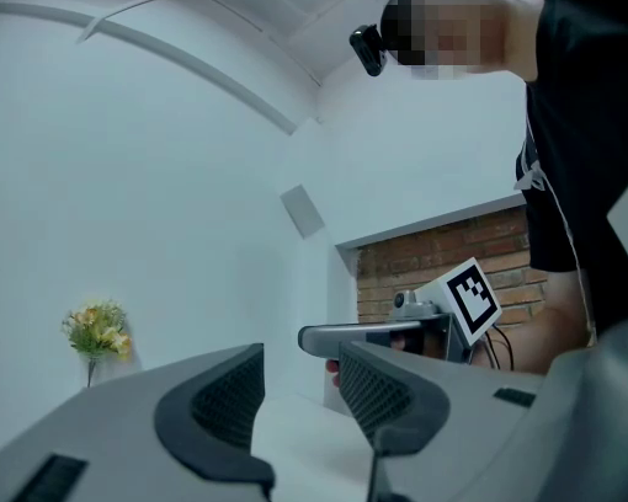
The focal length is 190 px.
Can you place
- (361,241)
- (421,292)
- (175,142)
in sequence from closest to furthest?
1. (421,292)
2. (175,142)
3. (361,241)

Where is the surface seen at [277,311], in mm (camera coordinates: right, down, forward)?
(-143, 242, 701)

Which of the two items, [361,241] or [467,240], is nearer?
[467,240]

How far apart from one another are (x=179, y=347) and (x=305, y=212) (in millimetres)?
699

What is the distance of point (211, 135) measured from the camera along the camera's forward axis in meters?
0.629

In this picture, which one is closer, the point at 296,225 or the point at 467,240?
the point at 467,240

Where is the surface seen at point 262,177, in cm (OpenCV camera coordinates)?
(-23.0, -33.6, 79.7)

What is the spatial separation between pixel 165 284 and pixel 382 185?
0.873 metres

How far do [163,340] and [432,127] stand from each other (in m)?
1.249

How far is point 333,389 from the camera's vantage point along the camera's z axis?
62.3cm

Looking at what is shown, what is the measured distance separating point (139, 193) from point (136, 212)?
61 millimetres

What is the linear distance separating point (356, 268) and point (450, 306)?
76.6 centimetres

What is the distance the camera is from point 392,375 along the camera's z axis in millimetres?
71

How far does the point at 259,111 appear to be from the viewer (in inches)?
34.20

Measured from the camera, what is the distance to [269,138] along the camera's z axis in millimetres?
884

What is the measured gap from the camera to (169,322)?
0.411 metres

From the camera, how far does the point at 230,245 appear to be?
0.616 meters

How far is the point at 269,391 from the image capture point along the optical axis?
0.578 meters

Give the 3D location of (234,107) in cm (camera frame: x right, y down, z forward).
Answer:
(-38.4, -71.9, 74.7)

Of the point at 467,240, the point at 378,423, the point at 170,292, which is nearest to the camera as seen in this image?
the point at 378,423

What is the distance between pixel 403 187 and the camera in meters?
0.694

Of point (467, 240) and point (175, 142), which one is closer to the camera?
point (175, 142)
